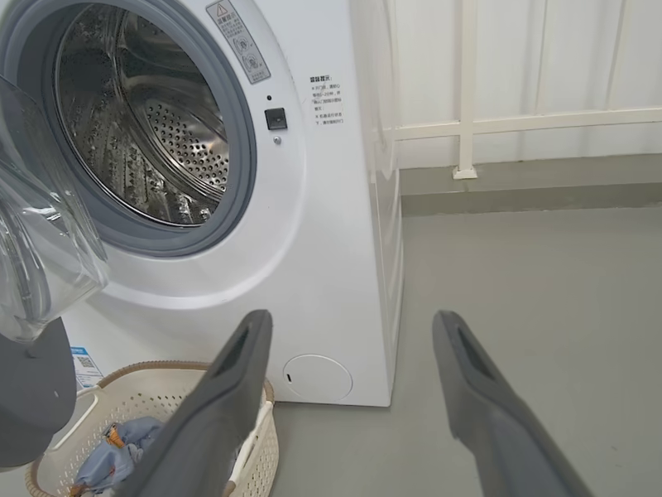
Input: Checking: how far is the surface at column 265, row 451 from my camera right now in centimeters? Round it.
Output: 49 cm
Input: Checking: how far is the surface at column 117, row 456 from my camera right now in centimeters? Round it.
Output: 51 cm
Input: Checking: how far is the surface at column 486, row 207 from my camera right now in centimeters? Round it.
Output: 114 cm
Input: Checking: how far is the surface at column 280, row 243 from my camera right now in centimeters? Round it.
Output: 50 cm
